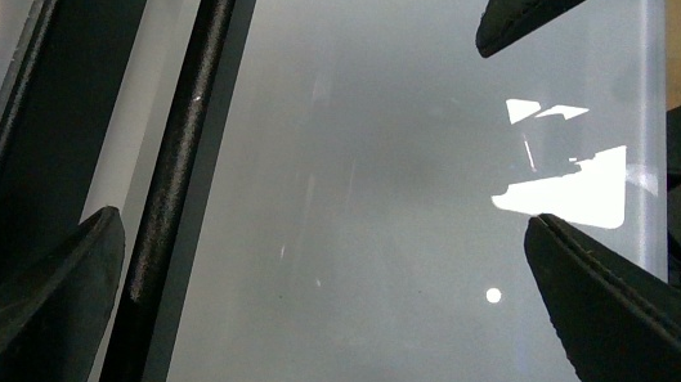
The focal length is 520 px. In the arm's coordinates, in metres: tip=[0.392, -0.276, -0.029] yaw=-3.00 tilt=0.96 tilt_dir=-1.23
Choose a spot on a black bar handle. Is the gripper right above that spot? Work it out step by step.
Black bar handle: at (211, 61)
Where the gripper would land: (376, 293)
Gap right in the image ≈ -0.014 m
Gap up in the image ≈ 0.026 m
Image right, in the arm's axes = (cos(yaw), sin(yaw)) = (cos(-3.00), sin(-3.00)) = (-0.990, -0.141)
Image up, in the arm's axes = (-sin(yaw), cos(yaw)) = (0.141, -0.990)
Move = gap right × image right + gap up × image up = -0.014 × (-0.990, -0.141) + 0.026 × (0.141, -0.990) = (0.018, -0.024) m
Target = tip + move = (0.392, -0.276) + (0.018, -0.024) = (0.410, -0.300) m
Length of the move = √(0.018² + (-0.024)²) = 0.030 m
Lined up (within 0.02 m)? 0.030 ≥ 0.02, so no
